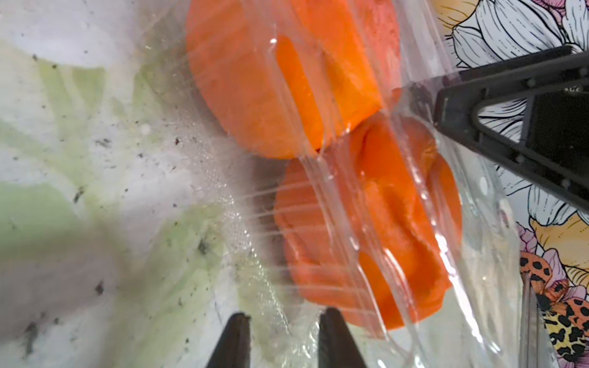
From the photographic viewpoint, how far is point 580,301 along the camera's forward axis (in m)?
0.607

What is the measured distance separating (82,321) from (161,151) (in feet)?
0.155

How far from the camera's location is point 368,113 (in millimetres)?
119

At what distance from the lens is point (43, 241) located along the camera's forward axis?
0.310 ft

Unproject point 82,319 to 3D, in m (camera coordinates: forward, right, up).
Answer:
(0.100, -0.050, -0.029)

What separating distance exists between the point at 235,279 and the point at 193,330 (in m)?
0.022

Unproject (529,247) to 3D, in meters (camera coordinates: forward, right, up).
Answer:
(0.619, 0.347, -0.082)

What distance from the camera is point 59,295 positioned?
0.314ft

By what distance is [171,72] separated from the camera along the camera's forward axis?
13.3 centimetres

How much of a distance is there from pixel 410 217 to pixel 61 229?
0.098m

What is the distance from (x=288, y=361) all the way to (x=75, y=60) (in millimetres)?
118

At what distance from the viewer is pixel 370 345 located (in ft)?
0.460

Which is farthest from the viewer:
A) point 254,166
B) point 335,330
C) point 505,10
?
point 505,10

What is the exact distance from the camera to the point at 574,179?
14.3cm

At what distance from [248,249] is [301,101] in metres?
0.060

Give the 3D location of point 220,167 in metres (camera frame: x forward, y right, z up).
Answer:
(0.145, -0.027, 0.006)

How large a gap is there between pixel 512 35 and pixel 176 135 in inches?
22.79

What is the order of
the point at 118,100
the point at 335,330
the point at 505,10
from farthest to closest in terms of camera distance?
the point at 505,10, the point at 118,100, the point at 335,330

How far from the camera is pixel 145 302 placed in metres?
0.113

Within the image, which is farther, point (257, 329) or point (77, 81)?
point (257, 329)

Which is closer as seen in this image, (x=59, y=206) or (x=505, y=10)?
(x=59, y=206)

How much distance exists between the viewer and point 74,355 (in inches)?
3.83
